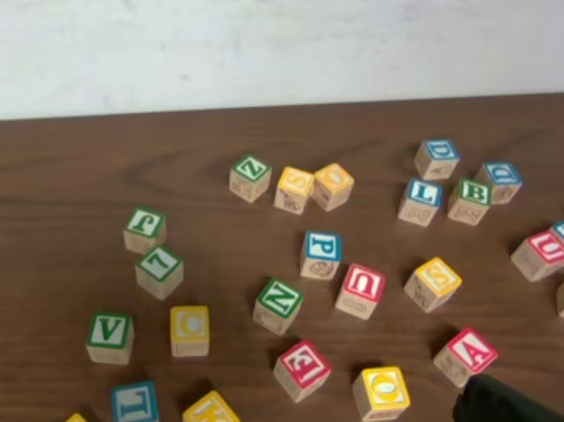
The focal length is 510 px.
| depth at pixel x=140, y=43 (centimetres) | 51.6 |
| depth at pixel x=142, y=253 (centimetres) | 45.7 |
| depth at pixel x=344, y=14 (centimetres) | 54.8 |
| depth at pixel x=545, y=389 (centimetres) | 43.6 |
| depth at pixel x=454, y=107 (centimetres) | 66.0 |
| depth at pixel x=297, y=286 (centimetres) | 46.2 |
